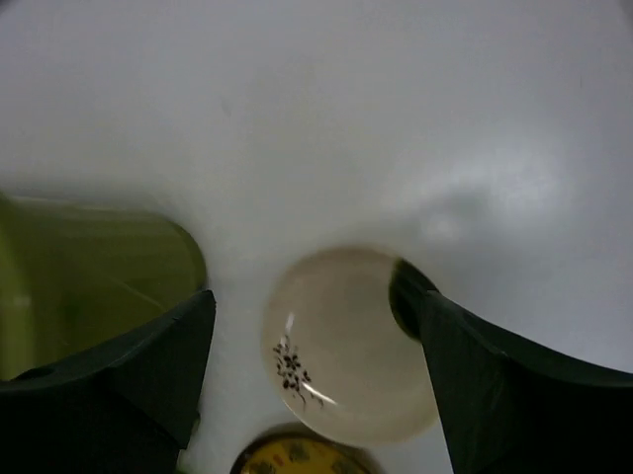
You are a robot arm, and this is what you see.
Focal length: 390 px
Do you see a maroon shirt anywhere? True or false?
False
